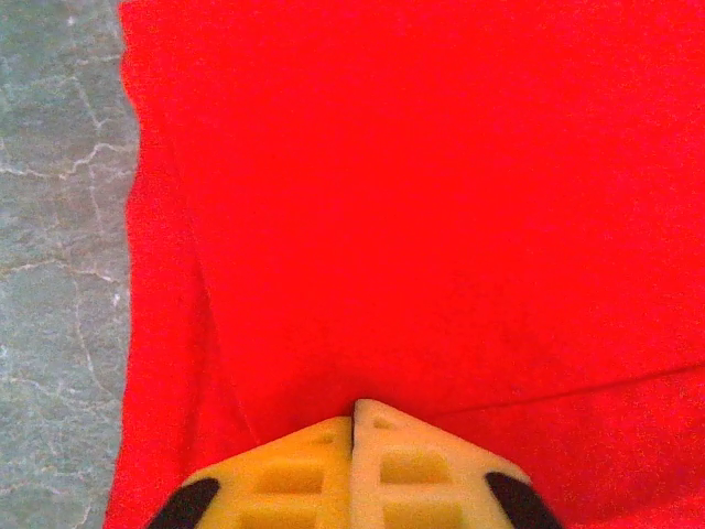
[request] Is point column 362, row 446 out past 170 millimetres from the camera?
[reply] no
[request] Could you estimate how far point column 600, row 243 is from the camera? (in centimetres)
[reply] 9.0
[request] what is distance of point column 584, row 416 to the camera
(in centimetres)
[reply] 9.4
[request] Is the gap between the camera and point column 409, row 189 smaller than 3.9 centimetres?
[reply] no
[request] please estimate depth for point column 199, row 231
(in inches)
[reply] 3.8
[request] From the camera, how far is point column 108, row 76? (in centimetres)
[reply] 9.5
